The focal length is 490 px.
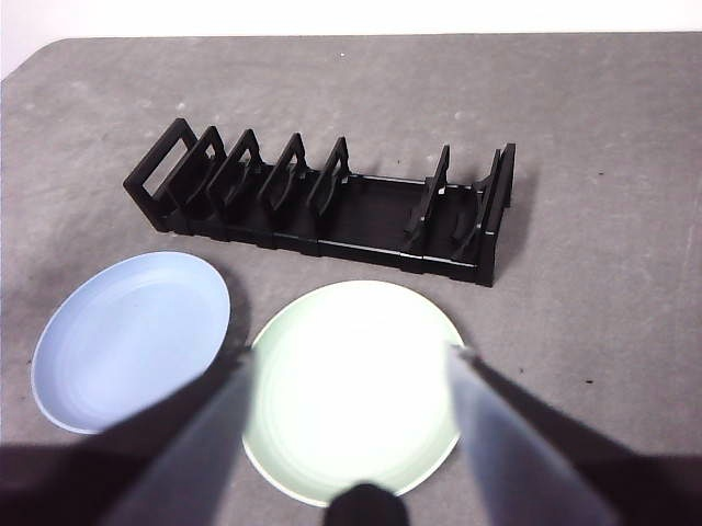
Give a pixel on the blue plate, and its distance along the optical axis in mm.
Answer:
(132, 338), 507 mm

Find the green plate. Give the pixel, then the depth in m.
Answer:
[351, 390], 0.432 m

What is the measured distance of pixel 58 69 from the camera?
35.35 inches

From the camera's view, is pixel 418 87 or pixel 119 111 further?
pixel 119 111

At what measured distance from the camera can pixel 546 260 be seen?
478 millimetres

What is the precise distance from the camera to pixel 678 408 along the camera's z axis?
378 mm

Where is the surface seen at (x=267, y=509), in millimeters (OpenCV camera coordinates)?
(-72, 193, 387)

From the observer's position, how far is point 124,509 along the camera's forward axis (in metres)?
0.068

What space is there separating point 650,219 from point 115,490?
0.530 metres

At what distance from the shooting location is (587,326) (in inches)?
16.95

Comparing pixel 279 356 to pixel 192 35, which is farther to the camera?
pixel 192 35

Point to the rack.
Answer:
[328,203]

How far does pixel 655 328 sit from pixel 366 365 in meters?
0.247

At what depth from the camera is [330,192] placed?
1.802 ft

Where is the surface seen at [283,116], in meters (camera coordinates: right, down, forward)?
(-0.107, -0.204, 0.697)

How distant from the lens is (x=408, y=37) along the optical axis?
0.764 metres

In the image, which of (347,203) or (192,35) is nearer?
(347,203)

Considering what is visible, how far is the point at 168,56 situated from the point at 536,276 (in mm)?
732

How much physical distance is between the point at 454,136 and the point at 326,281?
25.1 centimetres

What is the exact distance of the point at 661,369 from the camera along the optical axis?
398 mm
